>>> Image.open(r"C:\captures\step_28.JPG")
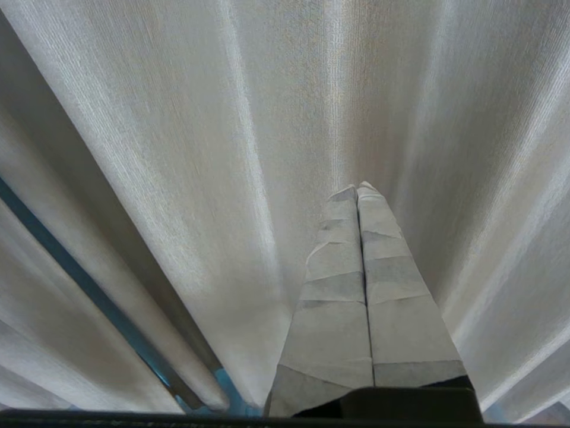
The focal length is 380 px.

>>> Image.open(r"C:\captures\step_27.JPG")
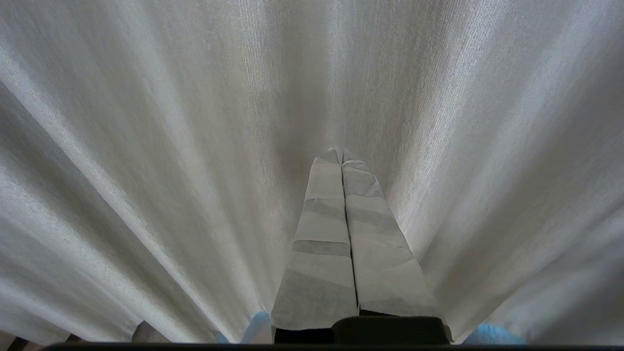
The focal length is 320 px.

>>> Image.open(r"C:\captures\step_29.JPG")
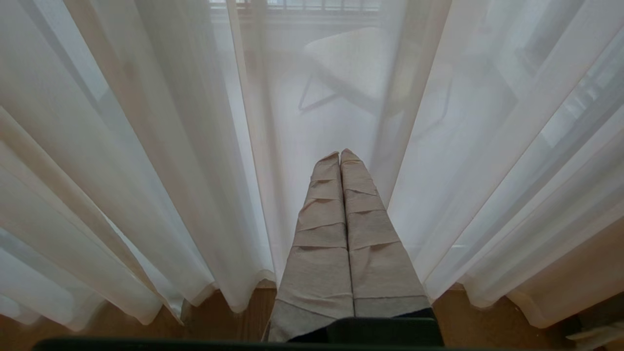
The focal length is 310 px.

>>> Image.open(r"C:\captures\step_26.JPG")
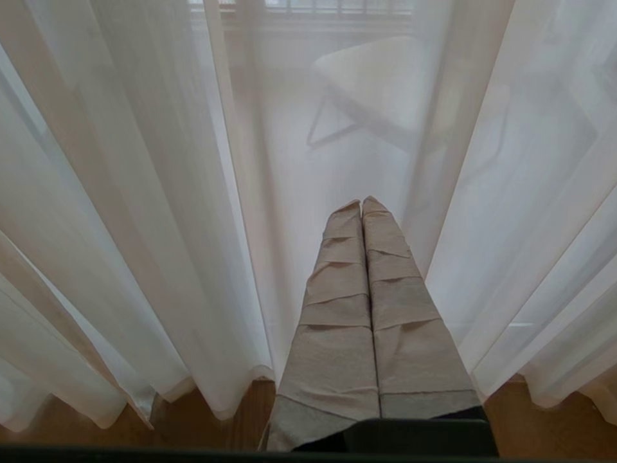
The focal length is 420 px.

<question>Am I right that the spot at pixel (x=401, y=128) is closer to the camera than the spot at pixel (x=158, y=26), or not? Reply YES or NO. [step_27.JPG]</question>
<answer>NO.</answer>
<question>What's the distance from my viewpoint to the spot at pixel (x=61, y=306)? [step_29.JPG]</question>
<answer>The camera is separated from the spot at pixel (x=61, y=306) by 101.7cm.</answer>
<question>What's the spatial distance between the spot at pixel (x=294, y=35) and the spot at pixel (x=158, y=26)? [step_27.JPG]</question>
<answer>The spot at pixel (x=294, y=35) and the spot at pixel (x=158, y=26) sit about 11.2cm from each other.</answer>
